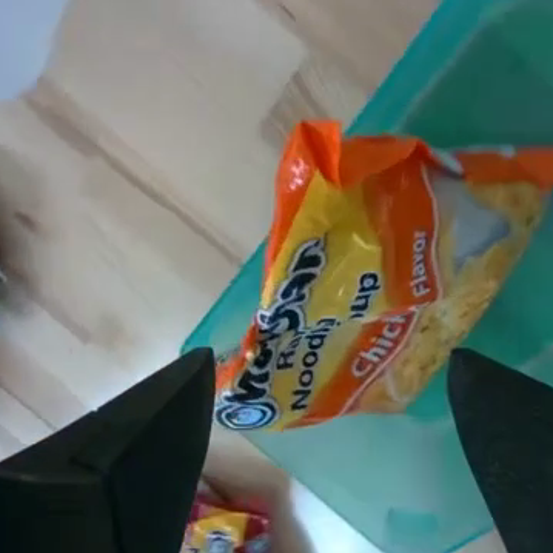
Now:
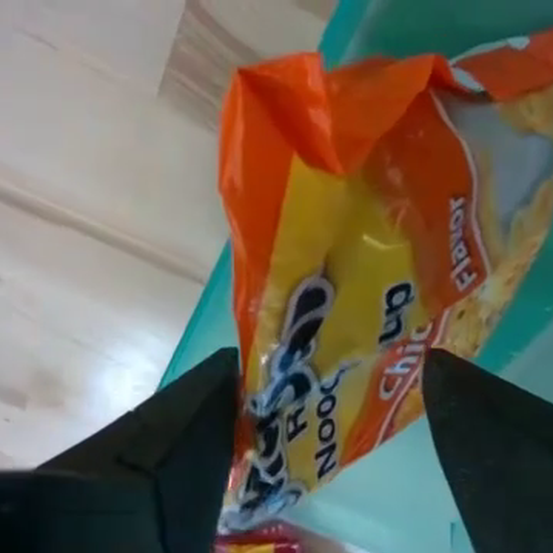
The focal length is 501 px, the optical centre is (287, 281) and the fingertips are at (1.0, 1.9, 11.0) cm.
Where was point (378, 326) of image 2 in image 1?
[351, 297]
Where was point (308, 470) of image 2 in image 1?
[285, 398]
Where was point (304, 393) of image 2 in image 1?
[295, 331]
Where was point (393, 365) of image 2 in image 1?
[366, 351]
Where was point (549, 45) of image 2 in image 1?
[526, 156]
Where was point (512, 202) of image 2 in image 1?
[466, 249]
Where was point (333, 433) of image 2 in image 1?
[310, 382]
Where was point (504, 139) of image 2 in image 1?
[466, 206]
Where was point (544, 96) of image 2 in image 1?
[508, 187]
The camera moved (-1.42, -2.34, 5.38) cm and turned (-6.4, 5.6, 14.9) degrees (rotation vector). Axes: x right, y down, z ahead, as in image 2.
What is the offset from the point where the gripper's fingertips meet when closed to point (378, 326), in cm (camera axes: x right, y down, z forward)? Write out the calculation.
Match in image 1: (351, 297)
Lens distortion: small
Without the rotation = (351, 297) rotated by (6.4, -5.6, -14.9) degrees = (297, 231)
Parallax in y = 231 - 326 = -95 px
Pixels from centre = 231 - 281 = -50 px
Depth = (focal length * move down - pixels from centre * move ahead) / parallax = (501 * (-2.34) - (-50) * 5.38) / (-95) = (-1172.34 - (-269)) / (-95) = -903.34 / (-95) = 9.5 cm
Right of the camera = (x - centre x) * depth / focal length = (378 - 287) * 9.5 / 501 = 1.7 cm
Down from the camera = (y - centre y) * depth / focal length = (326 - 281) * 9.5 / 501 = 0.9 cm
Offset = (right, down, depth) - fingertips = (1.7, 0.9, 9.5) - (1.0, 1.9, 11.0) = (0.7, -1.0, -1.5) cm
Between the fingers? maybe
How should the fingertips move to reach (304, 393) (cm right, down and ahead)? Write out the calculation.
Match in image 1: (295, 331)
Lens distortion: small
Without the rotation = (295, 331) rotated by (6.4, -5.6, -14.9) degrees = (252, 278)
Parallax in y = 278 - 393 = -115 px
Pixels from centre = 278 - 281 = -3 px
Depth = (focal length * move down - pixels from centre * move ahead) / parallax = (501 * (-2.34) - (-3) * 5.38) / (-115) = (-1172.34 - (-16.14)) / (-115) = -1156.2 / (-115) = 10.1 cm
Right of the camera = (x - centre x) * depth / focal length = (304 - 287) * 10.1 / 501 = 0.3 cm
Down from the camera = (y - centre y) * depth / focal length = (393 - 281) * 10.1 / 501 = 2.3 cm
Offset = (right, down, depth) - fingertips = (0.3, 2.3, 10.1) - (1.0, 1.9, 11.0) = (-0.7, 0.4, -0.9) cm
Between the fingers? yes
